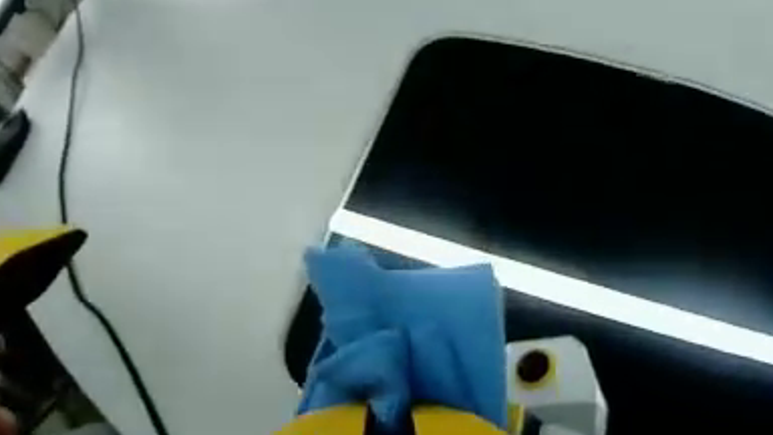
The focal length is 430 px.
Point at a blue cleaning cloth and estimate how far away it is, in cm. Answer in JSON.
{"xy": [415, 335], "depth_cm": 11.1}
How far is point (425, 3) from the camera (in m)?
0.194
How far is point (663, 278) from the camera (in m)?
0.111
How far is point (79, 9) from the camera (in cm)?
46.0
